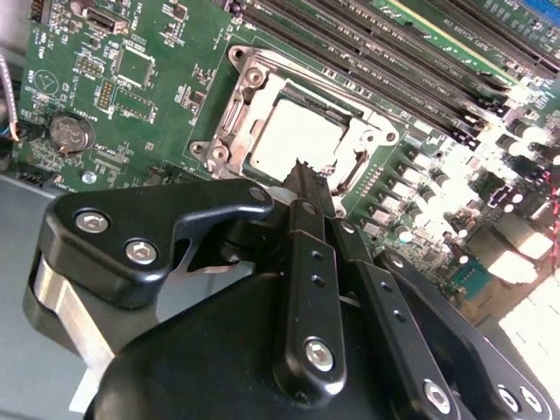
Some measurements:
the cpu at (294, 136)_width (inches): 1.6
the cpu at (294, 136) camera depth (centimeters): 18.7
